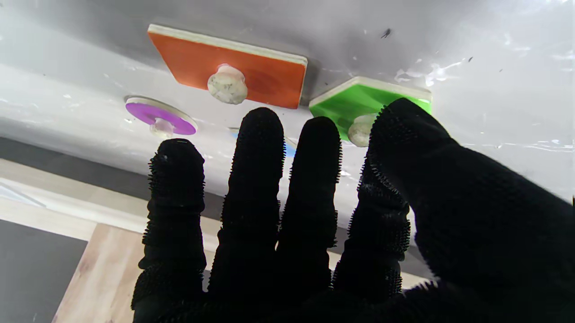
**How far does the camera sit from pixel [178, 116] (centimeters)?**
It's 14.4 cm away.

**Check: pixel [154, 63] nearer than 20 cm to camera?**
Yes

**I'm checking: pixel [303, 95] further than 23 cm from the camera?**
No

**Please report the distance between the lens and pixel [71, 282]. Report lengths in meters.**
Around 0.427 m.

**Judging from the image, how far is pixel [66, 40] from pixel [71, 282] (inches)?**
Roughly 19.9 in.

